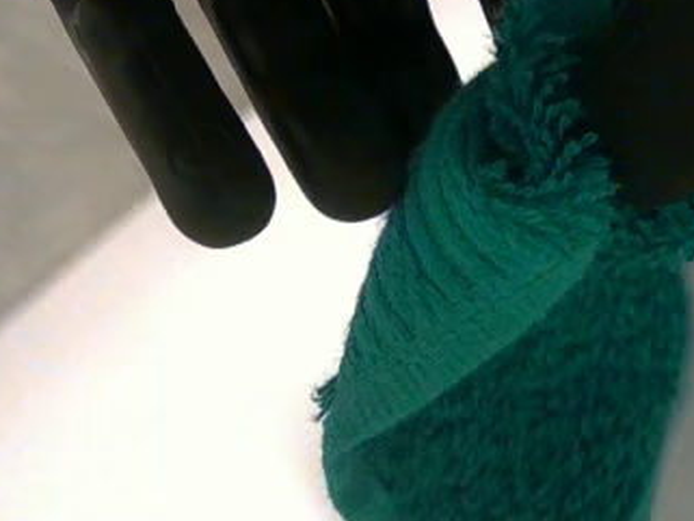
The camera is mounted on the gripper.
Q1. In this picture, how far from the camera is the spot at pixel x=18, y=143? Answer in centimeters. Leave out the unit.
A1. 61.5

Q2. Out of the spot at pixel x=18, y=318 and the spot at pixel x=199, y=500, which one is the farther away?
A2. spot at pixel x=18, y=318

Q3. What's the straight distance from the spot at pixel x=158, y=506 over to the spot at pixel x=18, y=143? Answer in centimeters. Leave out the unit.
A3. 38.5

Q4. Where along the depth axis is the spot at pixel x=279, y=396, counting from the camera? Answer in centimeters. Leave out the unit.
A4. 31.4

